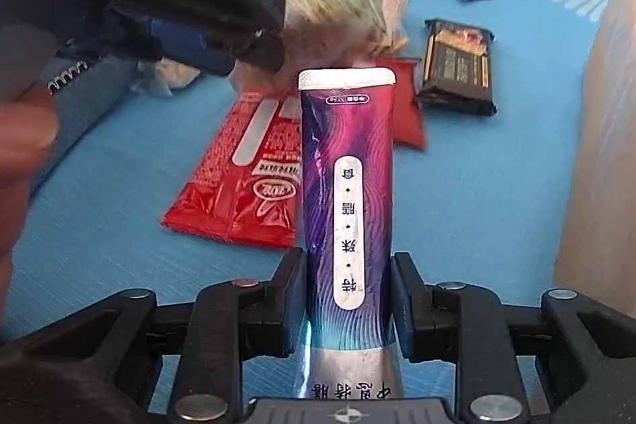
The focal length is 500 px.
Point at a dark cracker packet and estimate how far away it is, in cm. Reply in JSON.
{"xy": [456, 81], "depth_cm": 32.2}
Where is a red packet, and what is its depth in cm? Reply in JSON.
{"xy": [240, 196], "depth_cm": 24.7}
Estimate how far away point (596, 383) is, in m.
0.058
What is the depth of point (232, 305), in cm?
8.6
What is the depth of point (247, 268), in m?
0.226
